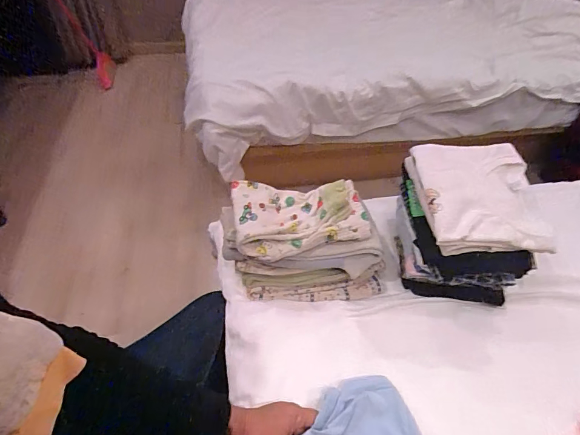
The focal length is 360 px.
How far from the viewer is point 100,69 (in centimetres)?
221.8

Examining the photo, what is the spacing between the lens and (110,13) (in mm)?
2011

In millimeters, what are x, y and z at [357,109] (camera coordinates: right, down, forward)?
(251, -401, 1353)

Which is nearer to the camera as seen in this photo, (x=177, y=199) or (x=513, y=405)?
(x=513, y=405)

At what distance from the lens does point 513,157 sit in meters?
0.677

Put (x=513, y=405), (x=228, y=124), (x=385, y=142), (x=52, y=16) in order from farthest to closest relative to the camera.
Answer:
(x=52, y=16), (x=385, y=142), (x=228, y=124), (x=513, y=405)

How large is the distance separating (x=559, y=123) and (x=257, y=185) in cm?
174.2

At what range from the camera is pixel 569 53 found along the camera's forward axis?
1.818 metres

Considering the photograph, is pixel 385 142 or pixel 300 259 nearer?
pixel 300 259

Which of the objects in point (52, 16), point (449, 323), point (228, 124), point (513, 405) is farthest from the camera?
point (52, 16)

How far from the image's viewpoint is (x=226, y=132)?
1.298 meters

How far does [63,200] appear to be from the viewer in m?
1.701

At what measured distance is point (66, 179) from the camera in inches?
67.84

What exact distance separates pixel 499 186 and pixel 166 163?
1.370 metres

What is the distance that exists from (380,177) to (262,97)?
28.09 inches

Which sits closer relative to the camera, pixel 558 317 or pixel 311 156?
pixel 558 317

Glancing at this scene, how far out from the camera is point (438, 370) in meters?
0.596

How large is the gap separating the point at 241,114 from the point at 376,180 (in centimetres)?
72.8

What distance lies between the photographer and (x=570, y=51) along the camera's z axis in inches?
71.65

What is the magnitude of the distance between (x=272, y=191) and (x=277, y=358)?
0.295 metres

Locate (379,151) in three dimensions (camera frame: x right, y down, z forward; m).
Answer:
(0.380, -0.279, 1.535)

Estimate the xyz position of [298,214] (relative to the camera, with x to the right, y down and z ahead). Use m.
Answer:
(0.016, -0.005, 0.670)

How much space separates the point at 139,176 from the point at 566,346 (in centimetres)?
165.3
